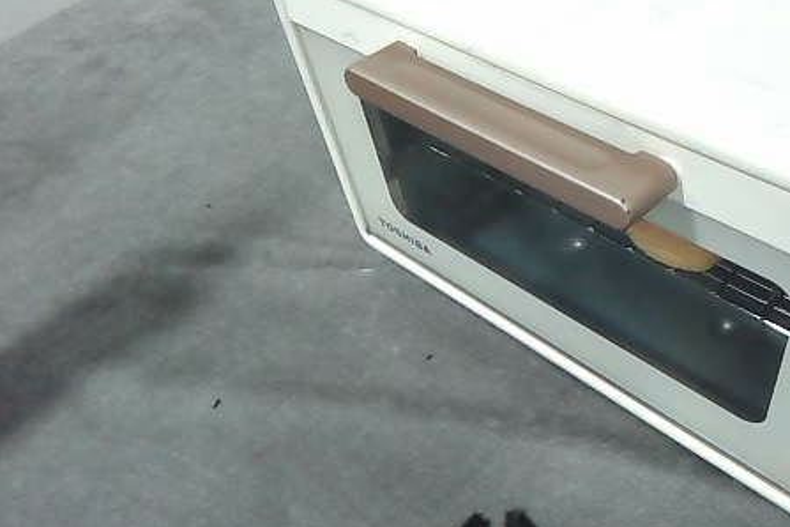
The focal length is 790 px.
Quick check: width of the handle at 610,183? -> 2.3cm.
